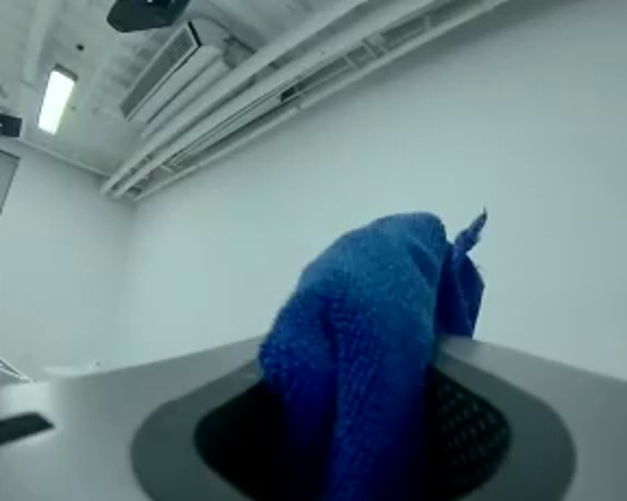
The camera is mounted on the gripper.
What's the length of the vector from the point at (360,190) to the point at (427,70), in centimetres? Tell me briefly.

They're about 64cm apart.

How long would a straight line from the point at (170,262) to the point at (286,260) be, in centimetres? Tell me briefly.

142cm

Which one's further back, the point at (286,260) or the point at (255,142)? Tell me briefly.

The point at (255,142), by depth.

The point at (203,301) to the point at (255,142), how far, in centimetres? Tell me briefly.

110cm

